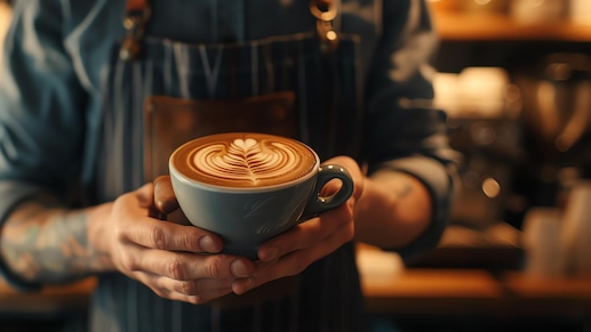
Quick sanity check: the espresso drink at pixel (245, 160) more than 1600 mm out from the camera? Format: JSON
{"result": false}
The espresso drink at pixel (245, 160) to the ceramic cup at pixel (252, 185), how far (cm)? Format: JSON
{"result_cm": 2.5}
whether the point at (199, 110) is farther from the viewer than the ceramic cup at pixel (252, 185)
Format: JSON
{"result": true}
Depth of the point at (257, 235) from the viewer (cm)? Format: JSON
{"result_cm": 76.4}
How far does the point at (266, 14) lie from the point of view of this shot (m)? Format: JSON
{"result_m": 0.991}
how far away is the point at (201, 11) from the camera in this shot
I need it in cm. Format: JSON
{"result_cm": 99.5}
